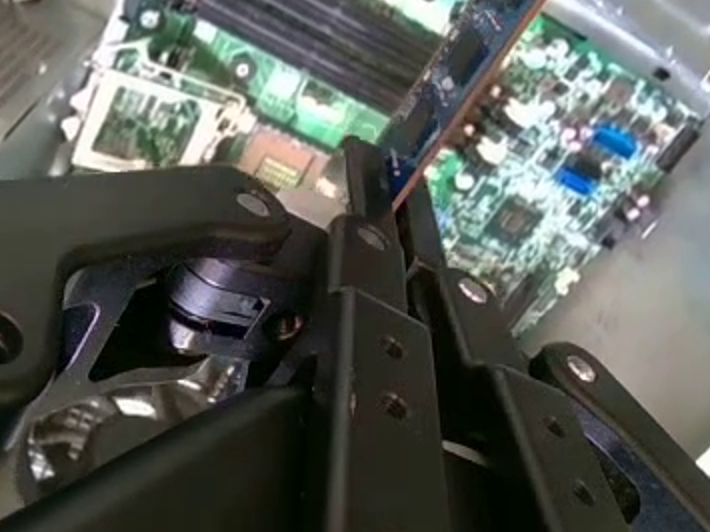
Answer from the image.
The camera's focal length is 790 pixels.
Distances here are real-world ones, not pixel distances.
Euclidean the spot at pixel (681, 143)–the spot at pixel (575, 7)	3 inches
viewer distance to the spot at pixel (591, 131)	14 inches
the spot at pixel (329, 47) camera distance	13 inches
